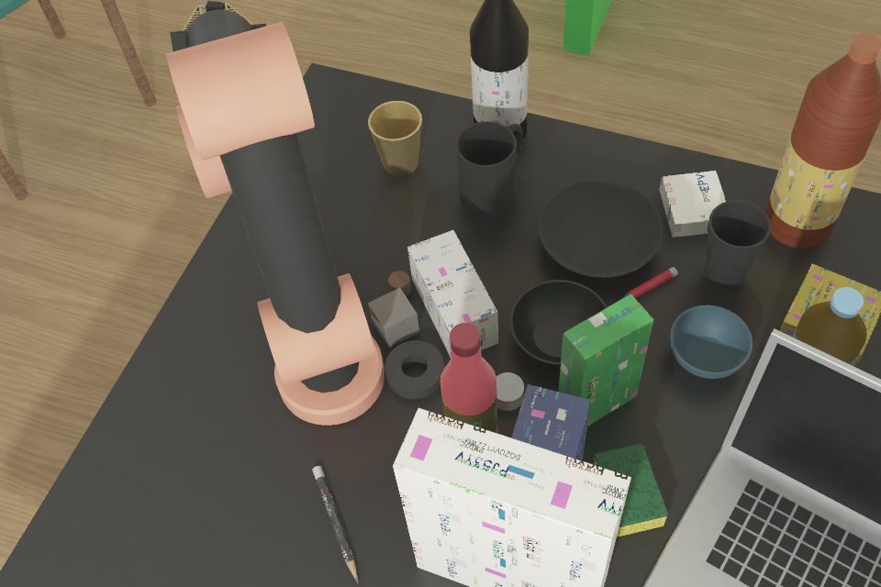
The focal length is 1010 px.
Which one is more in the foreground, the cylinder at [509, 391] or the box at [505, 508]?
the box
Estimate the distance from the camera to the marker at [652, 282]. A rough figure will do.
4 ft
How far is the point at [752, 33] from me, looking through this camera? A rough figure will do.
8 ft
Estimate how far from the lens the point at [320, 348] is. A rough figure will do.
4 ft
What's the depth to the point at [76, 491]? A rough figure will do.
4 ft
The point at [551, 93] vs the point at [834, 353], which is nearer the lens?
the point at [834, 353]
